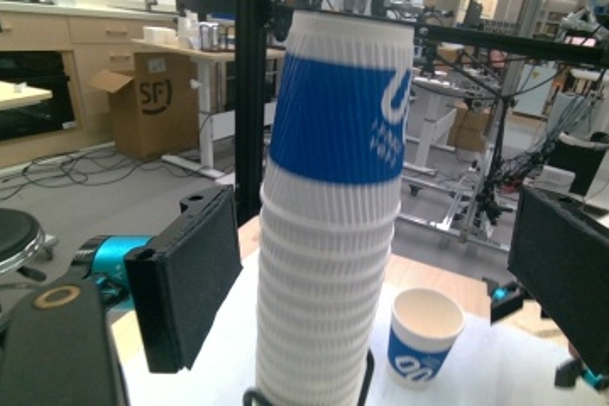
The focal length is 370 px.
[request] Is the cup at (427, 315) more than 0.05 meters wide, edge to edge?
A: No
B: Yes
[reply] B
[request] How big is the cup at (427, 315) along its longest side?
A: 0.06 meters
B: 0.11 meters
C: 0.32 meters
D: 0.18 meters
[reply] B
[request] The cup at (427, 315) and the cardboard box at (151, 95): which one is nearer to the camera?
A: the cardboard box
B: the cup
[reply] B
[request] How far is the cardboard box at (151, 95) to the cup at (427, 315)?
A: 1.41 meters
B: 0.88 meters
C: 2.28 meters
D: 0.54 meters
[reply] C
